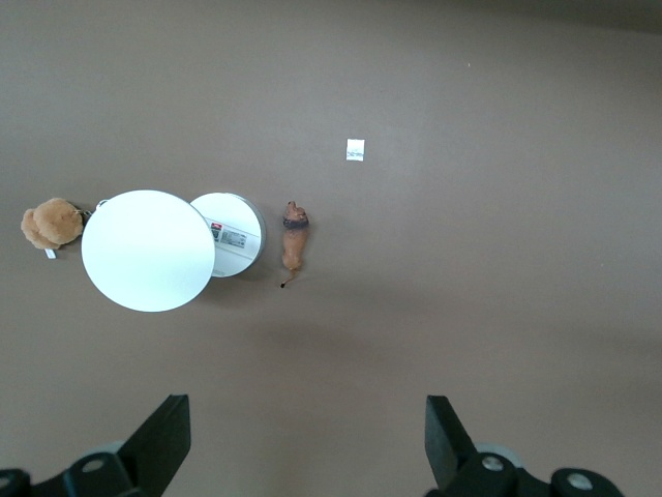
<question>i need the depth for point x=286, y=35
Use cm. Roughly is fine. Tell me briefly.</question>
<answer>The camera depth at point x=286, y=35 is 55 cm.</answer>
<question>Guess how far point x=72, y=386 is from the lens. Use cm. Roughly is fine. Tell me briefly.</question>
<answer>The range from the camera to point x=72, y=386 is 62 cm.</answer>
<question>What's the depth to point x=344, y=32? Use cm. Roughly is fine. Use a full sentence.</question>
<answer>Relative to the camera, point x=344, y=32 sits at a depth of 55 cm.</answer>
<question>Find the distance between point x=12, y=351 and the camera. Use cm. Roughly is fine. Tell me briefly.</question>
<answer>The camera sees point x=12, y=351 at a depth of 61 cm.</answer>
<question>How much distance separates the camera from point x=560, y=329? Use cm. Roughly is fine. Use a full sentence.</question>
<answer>The estimated depth of point x=560, y=329 from the camera is 60 cm.</answer>
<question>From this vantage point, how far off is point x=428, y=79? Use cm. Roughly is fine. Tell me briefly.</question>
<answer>Along the camera's viewing axis, point x=428, y=79 is 55 cm out.</answer>
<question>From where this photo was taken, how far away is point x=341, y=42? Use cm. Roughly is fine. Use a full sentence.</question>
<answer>Seen from the camera, point x=341, y=42 lies at a depth of 55 cm.</answer>
